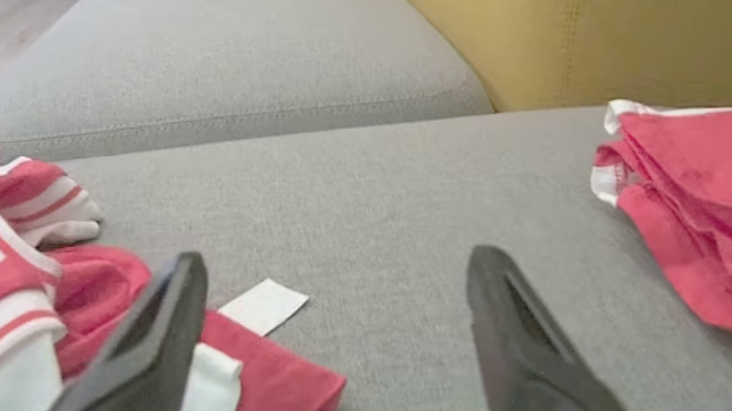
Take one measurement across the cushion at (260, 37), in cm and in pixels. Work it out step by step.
Physical size ≈ 49.9 cm
Edge pixels: (8, 65), (424, 19)
Size in pixels = √((424 - 8)² + (65 - 19)²) = 419 px
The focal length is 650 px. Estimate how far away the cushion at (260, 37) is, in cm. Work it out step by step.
Distance = focal length · physical size / size in pixels = 650 · 49.9 / 419 = 77.4 cm
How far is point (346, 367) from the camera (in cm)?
24.4
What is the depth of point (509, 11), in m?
0.650
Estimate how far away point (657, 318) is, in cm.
26.2
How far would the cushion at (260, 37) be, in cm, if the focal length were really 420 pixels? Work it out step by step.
Distance = focal length · physical size / size in pixels = 420 · 49.9 / 419 = 50.0 cm
